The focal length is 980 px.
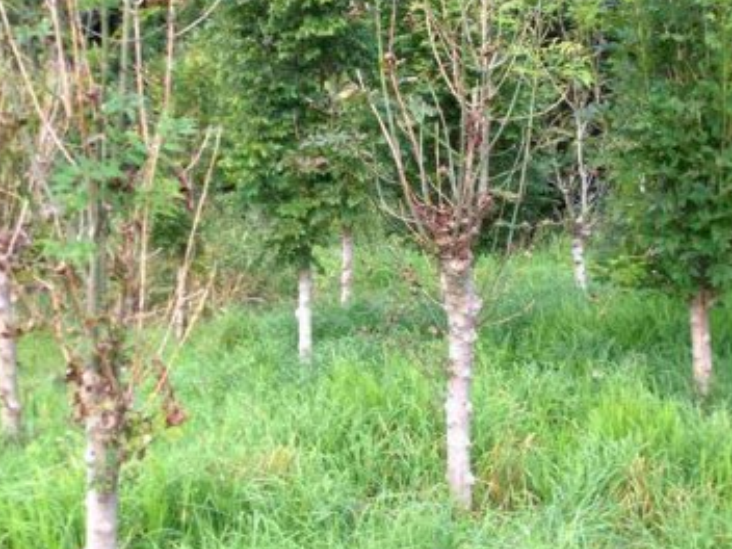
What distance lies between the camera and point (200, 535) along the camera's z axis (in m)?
3.77

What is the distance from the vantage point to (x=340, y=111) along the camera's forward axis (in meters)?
5.89

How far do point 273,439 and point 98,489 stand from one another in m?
1.58

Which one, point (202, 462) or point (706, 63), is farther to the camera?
point (706, 63)

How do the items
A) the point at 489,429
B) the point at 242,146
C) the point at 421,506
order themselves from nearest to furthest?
1. the point at 421,506
2. the point at 489,429
3. the point at 242,146

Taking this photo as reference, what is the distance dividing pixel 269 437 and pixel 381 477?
54 centimetres

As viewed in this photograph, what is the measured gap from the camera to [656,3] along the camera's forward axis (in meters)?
5.17

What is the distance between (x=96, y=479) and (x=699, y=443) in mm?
2676

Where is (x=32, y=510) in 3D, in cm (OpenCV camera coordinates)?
(-124, 87, 378)

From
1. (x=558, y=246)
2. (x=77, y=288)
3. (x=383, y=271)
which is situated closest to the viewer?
(x=77, y=288)

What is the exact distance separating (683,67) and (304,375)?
106 inches

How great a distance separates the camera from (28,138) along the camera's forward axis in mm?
3843

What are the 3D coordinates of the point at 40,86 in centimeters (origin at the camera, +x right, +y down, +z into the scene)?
(-115, -67, 347)

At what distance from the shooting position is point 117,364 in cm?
291

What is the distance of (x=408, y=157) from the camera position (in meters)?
6.20

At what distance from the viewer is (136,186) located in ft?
9.42

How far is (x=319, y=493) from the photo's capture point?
3947 mm

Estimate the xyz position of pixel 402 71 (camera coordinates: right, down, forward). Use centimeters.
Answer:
(24, -132, 628)

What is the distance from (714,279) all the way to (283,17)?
2874 millimetres

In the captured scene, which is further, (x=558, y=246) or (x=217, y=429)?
(x=558, y=246)

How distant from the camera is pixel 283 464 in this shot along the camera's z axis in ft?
13.7

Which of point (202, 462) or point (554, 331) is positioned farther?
point (554, 331)

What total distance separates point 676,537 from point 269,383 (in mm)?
2490
